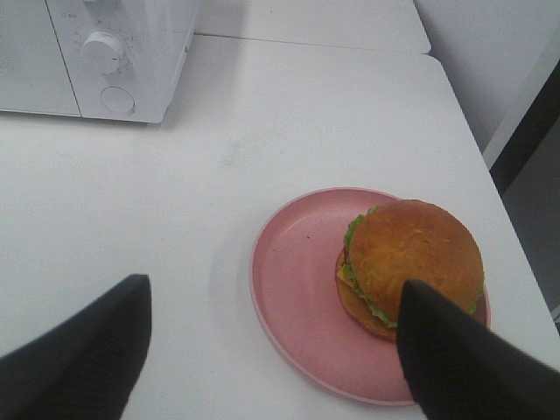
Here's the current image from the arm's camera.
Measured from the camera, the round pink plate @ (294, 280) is 15.4 in away.
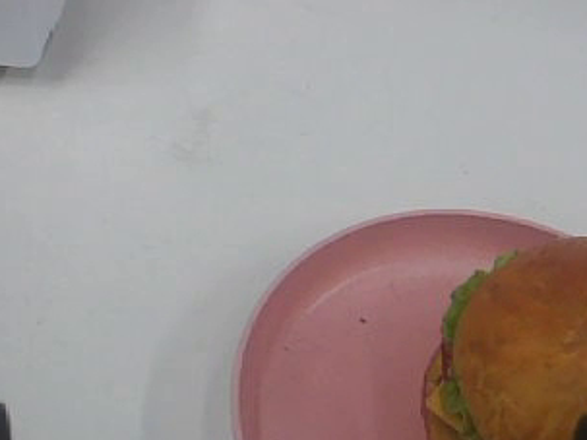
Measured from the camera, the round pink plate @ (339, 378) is 15.9 in away.
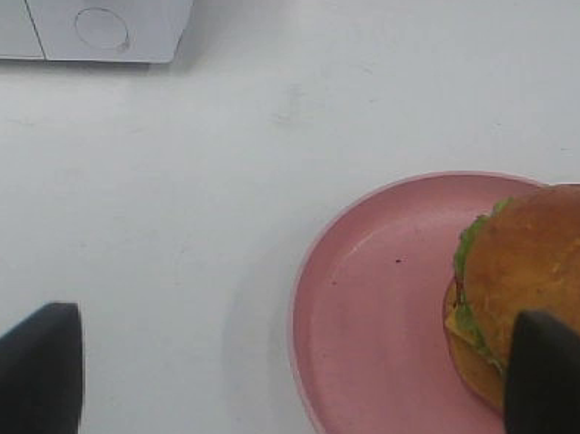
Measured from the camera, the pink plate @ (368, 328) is 15.6 in away.
